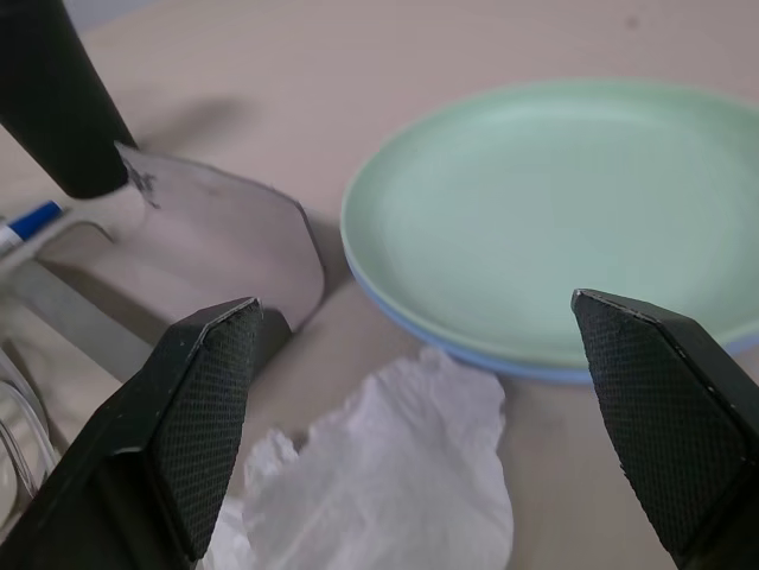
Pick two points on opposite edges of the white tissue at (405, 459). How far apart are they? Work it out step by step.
Physical size ≈ 8.8 cm
Endpoints: (248, 459), (497, 459)
Apparent size = 497 - 248 = 249 px
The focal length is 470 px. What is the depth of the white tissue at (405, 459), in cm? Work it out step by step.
Distance = focal length × physical size / apparent size = 470 × 8.8 / 249 = 16.6 cm
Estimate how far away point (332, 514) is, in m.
0.149
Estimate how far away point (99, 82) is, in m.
0.294
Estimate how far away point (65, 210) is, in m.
0.338
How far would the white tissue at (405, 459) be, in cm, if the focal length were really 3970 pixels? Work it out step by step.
Distance = focal length × physical size / apparent size = 3970 × 8.8 / 249 = 140.3 cm
